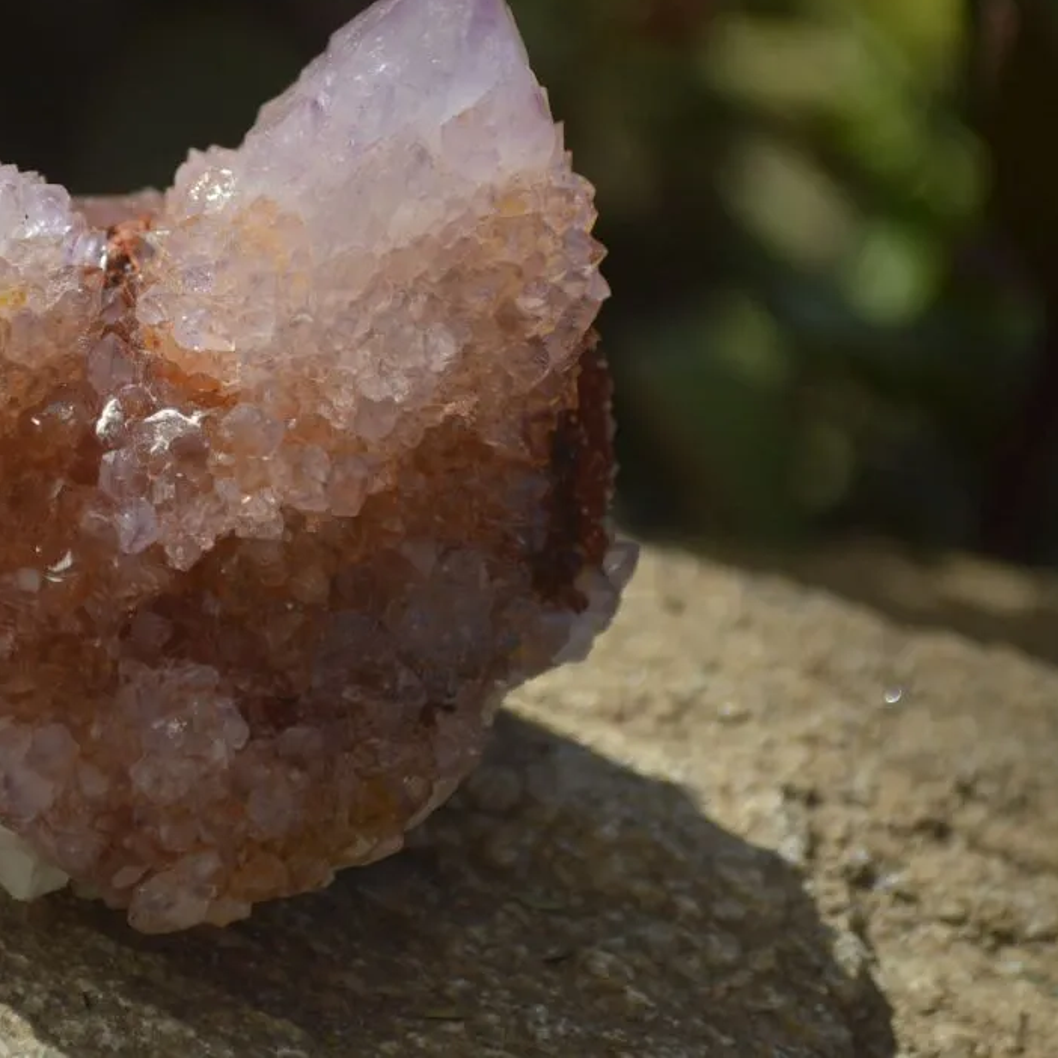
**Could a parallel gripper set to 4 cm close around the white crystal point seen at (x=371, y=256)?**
Yes

